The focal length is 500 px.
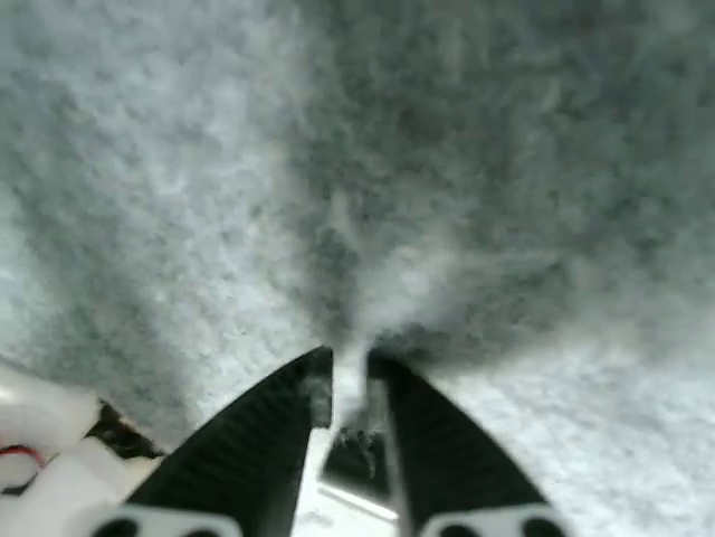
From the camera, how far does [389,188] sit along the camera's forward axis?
0.09 m

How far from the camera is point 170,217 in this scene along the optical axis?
112 mm

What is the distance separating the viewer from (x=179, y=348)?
0.456 feet

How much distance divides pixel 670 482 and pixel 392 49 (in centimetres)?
10.4

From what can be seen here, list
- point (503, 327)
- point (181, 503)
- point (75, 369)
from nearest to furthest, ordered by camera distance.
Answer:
point (181, 503), point (503, 327), point (75, 369)

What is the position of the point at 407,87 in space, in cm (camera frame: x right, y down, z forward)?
(0.6, -2.9, 8.0)

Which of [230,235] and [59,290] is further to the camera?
[59,290]

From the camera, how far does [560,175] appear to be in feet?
0.26

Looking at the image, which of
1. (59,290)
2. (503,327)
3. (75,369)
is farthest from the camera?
(75,369)

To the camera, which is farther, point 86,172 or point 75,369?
point 75,369

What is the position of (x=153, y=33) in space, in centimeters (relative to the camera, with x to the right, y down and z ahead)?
(-3.8, -4.1, 8.9)

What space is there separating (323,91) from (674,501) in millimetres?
113

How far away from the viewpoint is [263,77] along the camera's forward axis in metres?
0.09

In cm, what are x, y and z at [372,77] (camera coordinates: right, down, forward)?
(0.0, -3.0, 8.0)

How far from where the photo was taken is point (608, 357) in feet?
0.31

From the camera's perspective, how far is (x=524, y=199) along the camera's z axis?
0.08m

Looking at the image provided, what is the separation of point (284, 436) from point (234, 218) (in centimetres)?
4.5

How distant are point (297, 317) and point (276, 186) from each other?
1.30 inches

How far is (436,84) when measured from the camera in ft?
0.26

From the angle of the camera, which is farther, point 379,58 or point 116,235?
point 116,235

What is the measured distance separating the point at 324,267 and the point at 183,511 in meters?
0.05

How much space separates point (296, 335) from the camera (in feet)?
0.39

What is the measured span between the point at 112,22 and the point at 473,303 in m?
0.08
